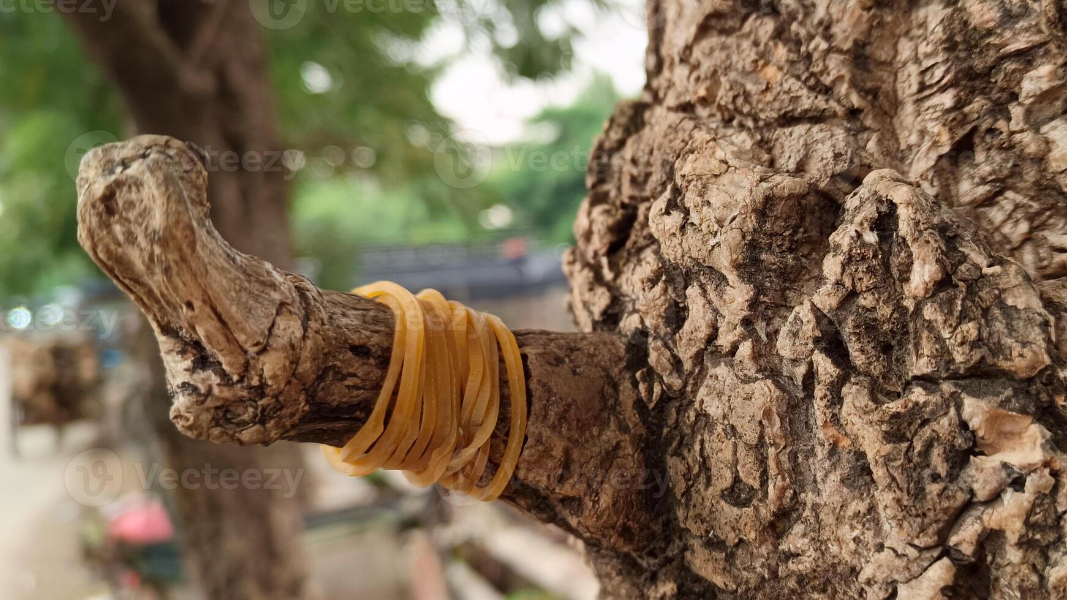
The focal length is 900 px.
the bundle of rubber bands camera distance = 19 cm
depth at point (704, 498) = 20 cm
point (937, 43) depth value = 19 cm
